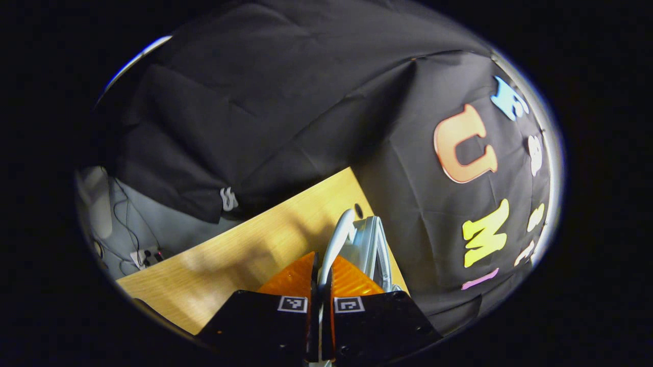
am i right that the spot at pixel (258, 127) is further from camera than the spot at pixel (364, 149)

no

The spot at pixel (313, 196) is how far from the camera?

0.315m

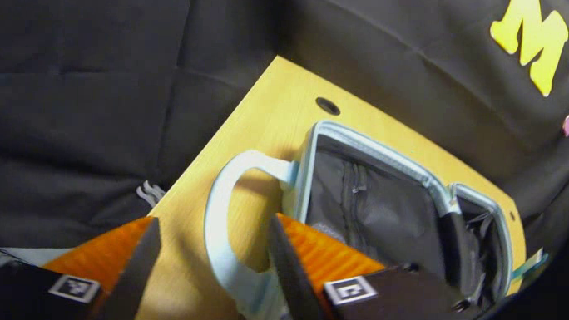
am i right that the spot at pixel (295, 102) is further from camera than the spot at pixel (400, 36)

no

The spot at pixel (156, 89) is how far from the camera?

0.564m

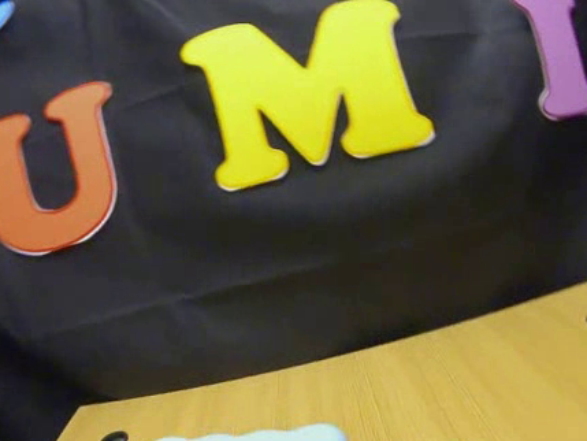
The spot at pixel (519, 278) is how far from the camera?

0.704m

